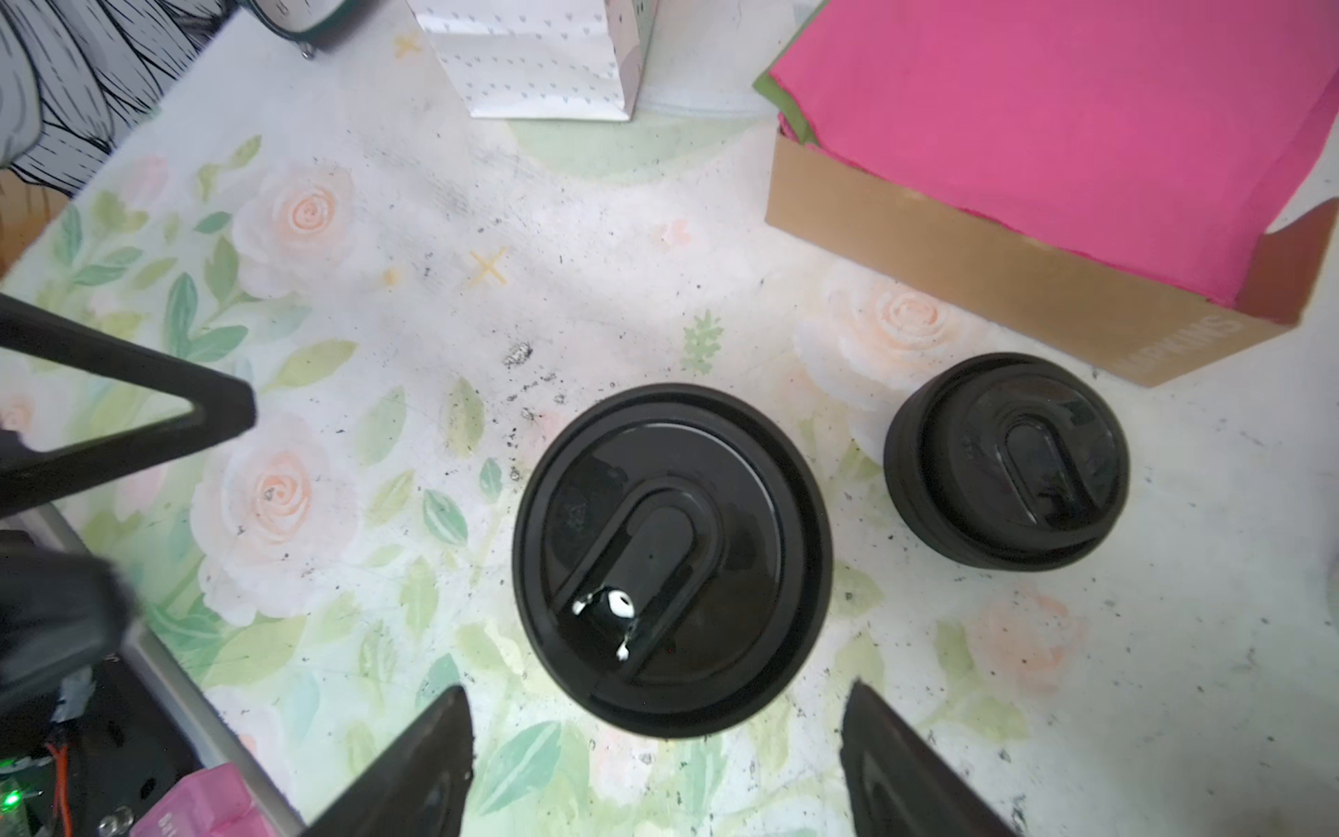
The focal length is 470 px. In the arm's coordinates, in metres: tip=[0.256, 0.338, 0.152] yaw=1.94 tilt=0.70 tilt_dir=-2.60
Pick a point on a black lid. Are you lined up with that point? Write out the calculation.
Black lid: at (671, 550)
Where the gripper would land if lowered vertically: (670, 683)
Offset right in the picture ≈ 0.001 m
Offset up in the picture ≈ 0.028 m
Picture right, in the arm's axes = (cos(yaw), sin(yaw)) = (cos(1.94), sin(1.94)) = (-0.361, 0.933)
Picture up, in the arm's axes = (-sin(yaw), cos(yaw)) = (-0.933, -0.361)
Move = offset right × picture right + offset up × picture up = 0.001 × (-0.361, 0.933) + 0.028 × (-0.933, -0.361) = (-0.026, -0.009) m
New position = tip + move = (0.256, 0.338) + (-0.026, -0.009) = (0.230, 0.329) m
Length of the move = √((-0.026)² + (-0.009)²) = 0.028 m
Lined up (within 0.02 m)? 0.028 ≥ 0.02, so no
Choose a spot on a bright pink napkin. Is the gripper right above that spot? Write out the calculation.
Bright pink napkin: at (1127, 126)
Where the gripper would land if lowered vertically: (670, 683)
Offset right in the picture ≈ 0.195 m
Offset up in the picture ≈ 0.202 m
Picture right, in the arm's axes = (cos(yaw), sin(yaw)) = (cos(1.94), sin(1.94)) = (-0.361, 0.933)
Picture up, in the arm's axes = (-sin(yaw), cos(yaw)) = (-0.933, -0.361)
Move = offset right × picture right + offset up × picture up = 0.195 × (-0.361, 0.933) + 0.202 × (-0.933, -0.361) = (-0.259, 0.109) m
New position = tip + move = (0.256, 0.338) + (-0.259, 0.109) = (-0.003, 0.447) m
Length of the move = √((-0.259)² + 0.109²) = 0.281 m
Lined up (within 0.02 m)? 0.281 ≥ 0.02, so no
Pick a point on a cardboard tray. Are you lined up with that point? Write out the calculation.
Cardboard tray: at (1127, 323)
Where the gripper would land if lowered vertically: (670, 683)
Offset right in the picture ≈ 0.185 m
Offset up in the picture ≈ 0.118 m
Picture right, in the arm's axes = (cos(yaw), sin(yaw)) = (cos(1.94), sin(1.94)) = (-0.361, 0.933)
Picture up, in the arm's axes = (-sin(yaw), cos(yaw)) = (-0.933, -0.361)
Move = offset right × picture right + offset up × picture up = 0.185 × (-0.361, 0.933) + 0.118 × (-0.933, -0.361) = (-0.177, 0.130) m
New position = tip + move = (0.256, 0.338) + (-0.177, 0.130) = (0.079, 0.468) m
Length of the move = √((-0.177)² + 0.130²) = 0.220 m
Lined up (within 0.02 m)? 0.220 ≥ 0.02, so no
